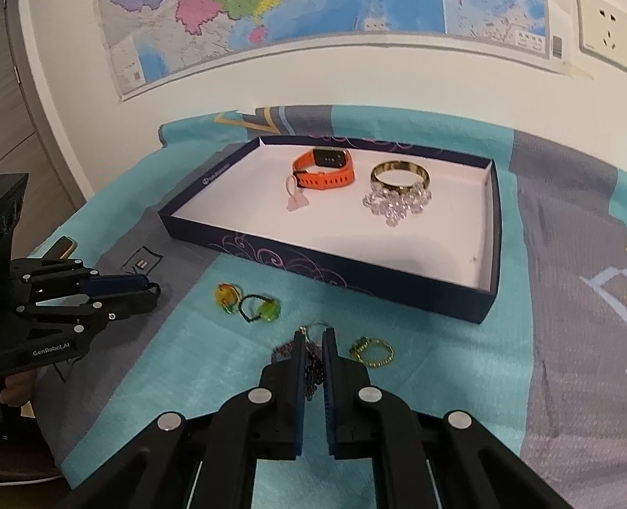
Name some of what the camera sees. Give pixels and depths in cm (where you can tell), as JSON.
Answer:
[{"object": "gold chain ring", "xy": [373, 350]}, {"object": "tray", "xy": [356, 282], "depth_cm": 18.7}, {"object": "purple beaded bracelet", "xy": [313, 367]}]

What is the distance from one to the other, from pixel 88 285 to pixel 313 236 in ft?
0.632

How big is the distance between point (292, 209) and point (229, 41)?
0.359 metres

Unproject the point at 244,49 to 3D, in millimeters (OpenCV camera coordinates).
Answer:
(-112, -341, 382)

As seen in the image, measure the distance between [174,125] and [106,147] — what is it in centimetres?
52.0

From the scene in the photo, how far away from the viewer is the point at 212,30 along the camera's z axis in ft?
1.221

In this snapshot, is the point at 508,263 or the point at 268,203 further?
the point at 268,203

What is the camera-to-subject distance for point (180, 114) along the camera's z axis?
542 millimetres

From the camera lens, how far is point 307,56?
1.166 feet

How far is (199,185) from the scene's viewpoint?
303mm

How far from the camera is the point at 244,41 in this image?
0.370m

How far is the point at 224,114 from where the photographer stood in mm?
476

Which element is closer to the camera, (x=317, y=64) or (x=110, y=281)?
(x=110, y=281)

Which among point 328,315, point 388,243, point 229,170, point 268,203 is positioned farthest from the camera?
point 229,170

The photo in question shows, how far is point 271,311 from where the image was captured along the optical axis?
0.613ft

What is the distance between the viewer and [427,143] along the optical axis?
0.343 meters

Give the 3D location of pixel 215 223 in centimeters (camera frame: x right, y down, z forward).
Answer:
(-9.9, -3.3, 28.2)

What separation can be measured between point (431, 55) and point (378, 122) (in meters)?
0.123
